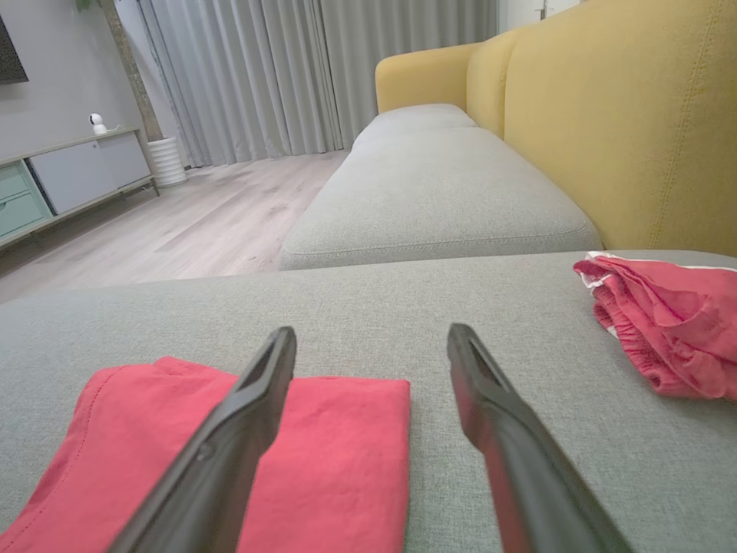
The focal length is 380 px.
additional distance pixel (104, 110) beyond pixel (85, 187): 57.2 cm
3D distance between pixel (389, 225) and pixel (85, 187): 242.9 cm
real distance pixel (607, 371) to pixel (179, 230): 217.7 cm
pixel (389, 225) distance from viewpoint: 65.3 cm
